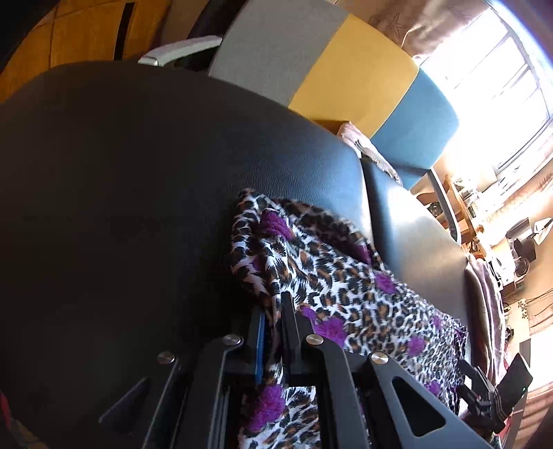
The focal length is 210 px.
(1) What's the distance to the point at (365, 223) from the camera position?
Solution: Somewhere near 27.7 cm.
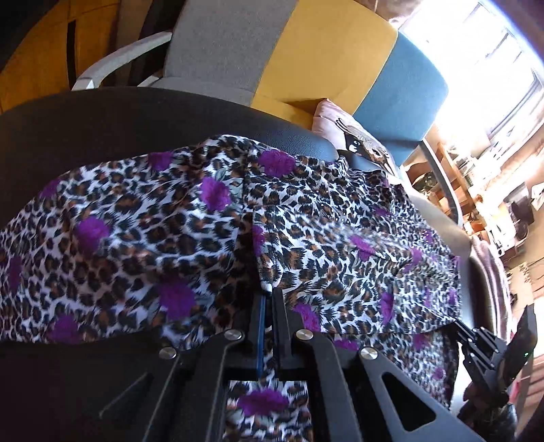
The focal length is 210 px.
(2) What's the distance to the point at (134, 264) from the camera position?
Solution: Somewhere near 10.3 cm.
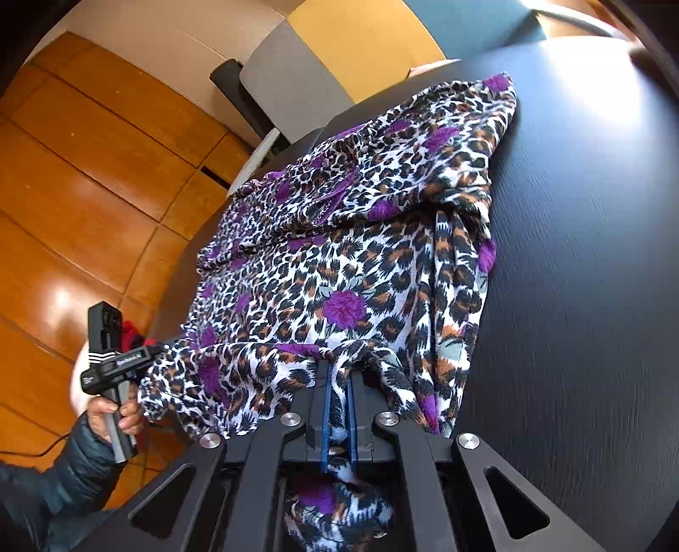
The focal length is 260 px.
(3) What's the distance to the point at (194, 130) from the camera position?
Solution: Somewhere near 110.9 cm.
